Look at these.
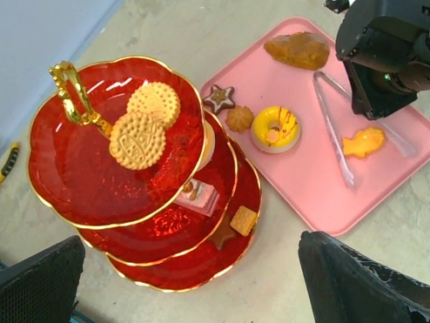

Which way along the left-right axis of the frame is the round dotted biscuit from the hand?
left
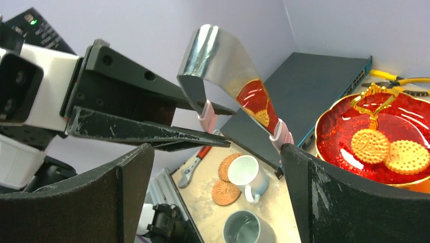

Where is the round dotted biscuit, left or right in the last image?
right
